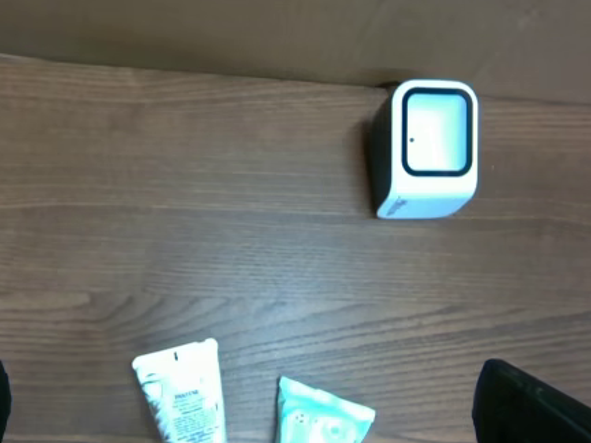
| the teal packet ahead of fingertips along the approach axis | 0.202m |
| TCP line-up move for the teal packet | right: 0.080m, down: 0.253m |
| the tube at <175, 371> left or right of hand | left |
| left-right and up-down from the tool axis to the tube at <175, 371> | left: 0.050m, down: 0.209m |
